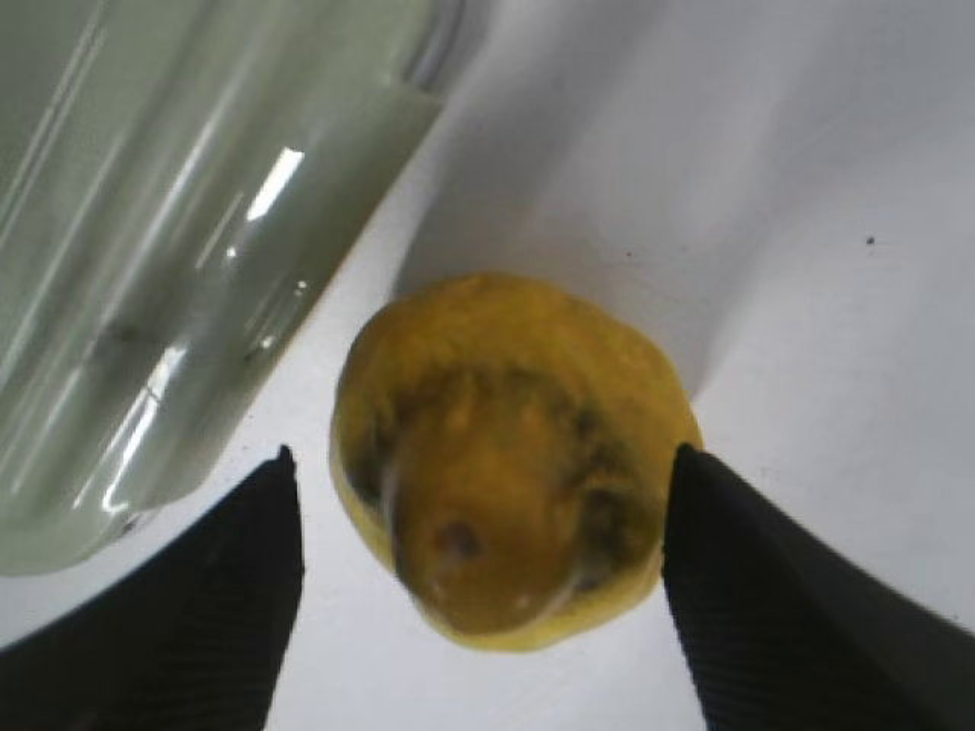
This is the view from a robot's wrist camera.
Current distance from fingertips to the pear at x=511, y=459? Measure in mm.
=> 13 millimetres
